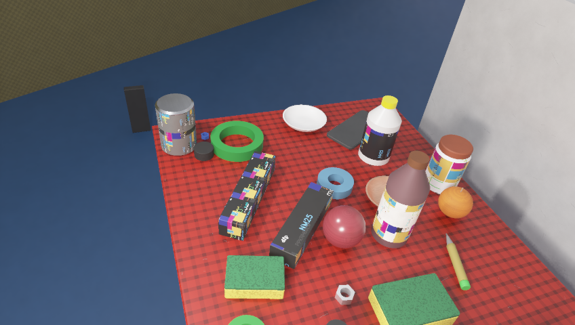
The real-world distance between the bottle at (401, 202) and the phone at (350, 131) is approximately 34.1 cm.
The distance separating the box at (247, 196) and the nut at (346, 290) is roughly 23.0 cm.
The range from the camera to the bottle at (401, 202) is 63.5 cm.
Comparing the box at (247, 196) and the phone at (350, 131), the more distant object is the phone.
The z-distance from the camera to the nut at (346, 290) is 62.8 cm.
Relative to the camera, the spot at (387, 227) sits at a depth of 68.1 cm.
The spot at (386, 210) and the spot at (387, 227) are 3.4 cm apart.
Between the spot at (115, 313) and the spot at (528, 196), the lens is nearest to the spot at (528, 196).
